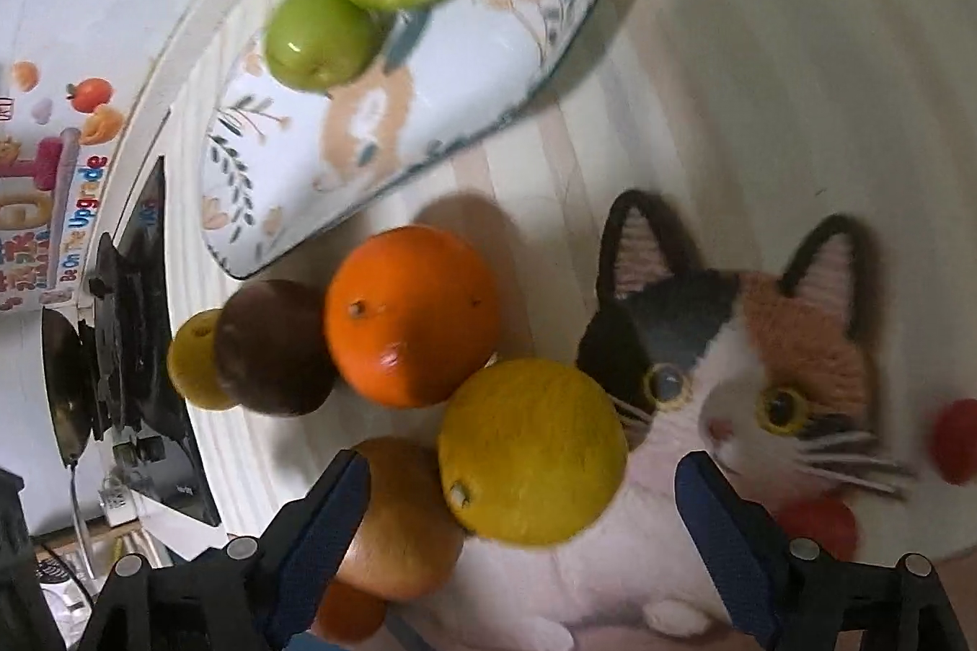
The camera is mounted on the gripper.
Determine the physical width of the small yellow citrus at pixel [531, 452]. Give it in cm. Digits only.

5.3

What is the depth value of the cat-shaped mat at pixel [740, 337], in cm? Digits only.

12.5

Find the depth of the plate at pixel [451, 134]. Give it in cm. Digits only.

14.2

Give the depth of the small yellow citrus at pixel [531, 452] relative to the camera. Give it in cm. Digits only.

10.7

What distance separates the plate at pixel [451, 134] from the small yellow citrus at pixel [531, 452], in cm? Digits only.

10.7

